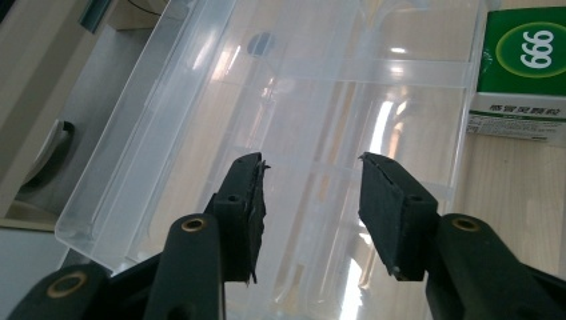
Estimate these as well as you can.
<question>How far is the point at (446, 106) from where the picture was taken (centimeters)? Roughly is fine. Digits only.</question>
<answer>32</answer>
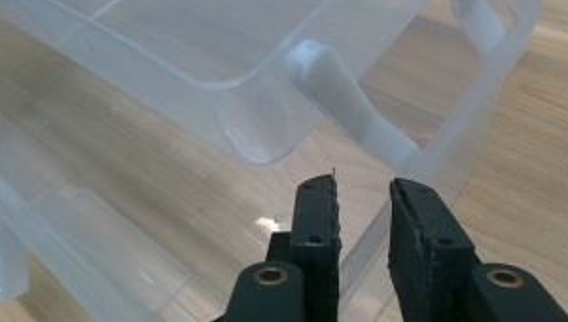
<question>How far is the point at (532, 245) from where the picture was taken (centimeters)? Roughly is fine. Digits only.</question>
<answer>19</answer>
